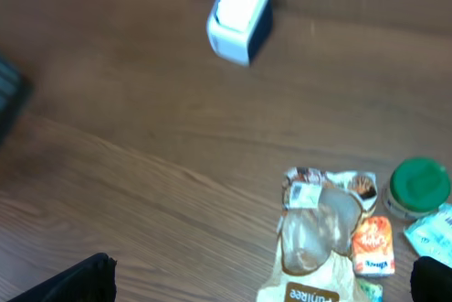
If pixel rows were numbered from the bottom of the photo upward, which of the jar or the orange packet located at (373, 255) would sit on a higher-numbered row?
A. the jar
B. the orange packet
=> A
Which side edge of the image, right or left, would the jar reach first if pushed sideways along the shortest route out?
A. right
B. left
=> A
Cutting away the image from the top down, is the jar gone before the orange packet located at (373, 255)?
A. no
B. yes
=> B
Does the jar lie within pixel columns 0 to width / 2?
A. yes
B. no
=> B
